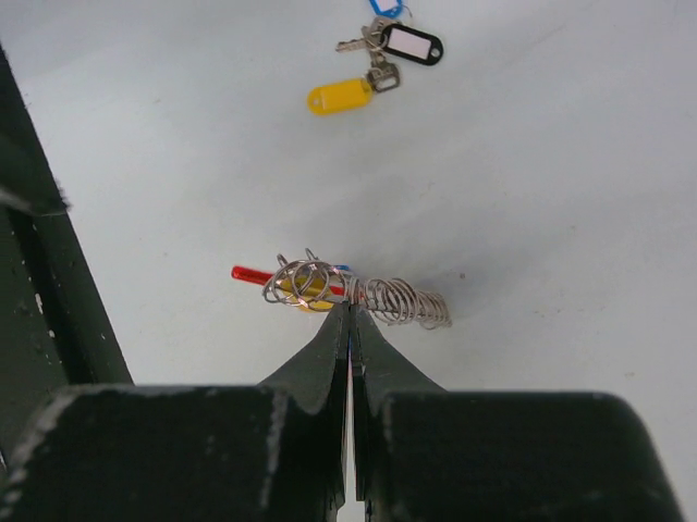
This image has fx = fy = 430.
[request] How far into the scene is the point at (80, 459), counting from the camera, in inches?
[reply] 1.2 inches
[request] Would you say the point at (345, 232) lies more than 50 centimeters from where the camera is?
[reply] no
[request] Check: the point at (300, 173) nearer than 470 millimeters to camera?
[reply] yes
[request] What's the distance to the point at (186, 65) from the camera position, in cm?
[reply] 32.4 centimeters
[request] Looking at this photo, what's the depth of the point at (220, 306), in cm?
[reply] 30.8 centimeters
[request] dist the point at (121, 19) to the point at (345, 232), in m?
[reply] 0.244 meters
